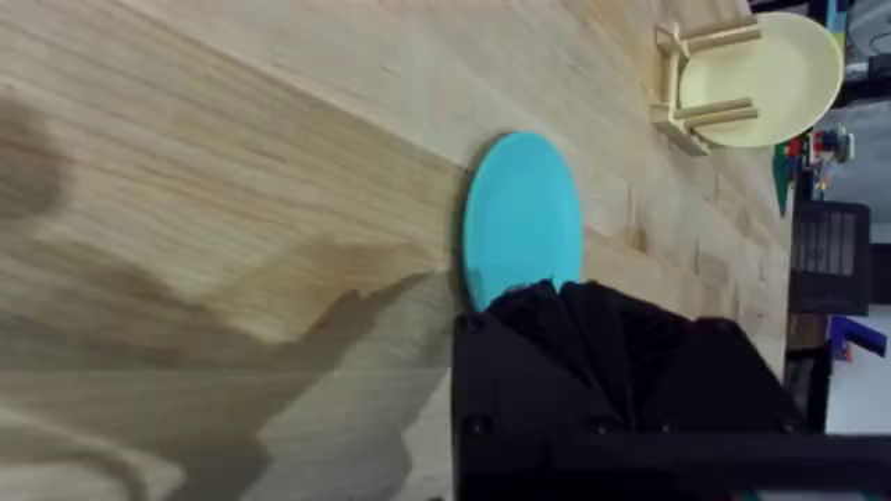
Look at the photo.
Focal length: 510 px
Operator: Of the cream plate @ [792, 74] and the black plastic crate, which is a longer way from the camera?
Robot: I'd go with the black plastic crate.
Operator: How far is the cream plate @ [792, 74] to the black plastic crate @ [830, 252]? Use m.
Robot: 2.166 m or so.
